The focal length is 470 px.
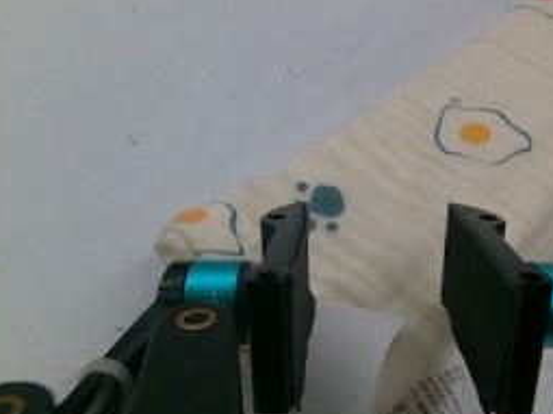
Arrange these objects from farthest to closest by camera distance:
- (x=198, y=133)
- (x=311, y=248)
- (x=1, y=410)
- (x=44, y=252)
1. (x=198, y=133)
2. (x=44, y=252)
3. (x=311, y=248)
4. (x=1, y=410)

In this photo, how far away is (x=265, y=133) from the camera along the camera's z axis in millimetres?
170

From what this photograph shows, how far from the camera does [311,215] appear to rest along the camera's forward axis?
0.129 metres

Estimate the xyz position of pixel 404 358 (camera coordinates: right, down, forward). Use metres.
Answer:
(0.029, 0.034, 0.103)

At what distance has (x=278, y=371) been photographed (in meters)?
0.074

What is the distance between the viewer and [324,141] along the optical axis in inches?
5.71

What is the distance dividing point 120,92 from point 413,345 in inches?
5.41

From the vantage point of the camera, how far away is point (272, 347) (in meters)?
0.073

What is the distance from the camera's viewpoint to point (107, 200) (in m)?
0.153

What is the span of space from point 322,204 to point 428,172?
0.109 ft

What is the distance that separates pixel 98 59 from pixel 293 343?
0.512 feet

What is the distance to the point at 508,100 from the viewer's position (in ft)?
0.497

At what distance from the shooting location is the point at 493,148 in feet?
0.453

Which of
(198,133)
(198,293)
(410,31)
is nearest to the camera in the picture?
(198,293)

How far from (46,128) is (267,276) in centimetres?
12.8

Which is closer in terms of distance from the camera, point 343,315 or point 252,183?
point 343,315

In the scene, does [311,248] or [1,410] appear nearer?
[1,410]

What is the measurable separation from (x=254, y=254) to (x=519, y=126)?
9.9 centimetres

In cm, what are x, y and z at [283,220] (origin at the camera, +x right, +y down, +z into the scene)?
(0.2, 0.3, 9.2)

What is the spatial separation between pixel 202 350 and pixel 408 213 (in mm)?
79

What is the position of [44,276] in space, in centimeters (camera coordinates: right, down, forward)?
(-6.4, 2.0, 13.9)

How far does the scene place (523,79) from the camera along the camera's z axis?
15.8 cm

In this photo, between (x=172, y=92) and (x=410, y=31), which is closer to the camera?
(x=172, y=92)
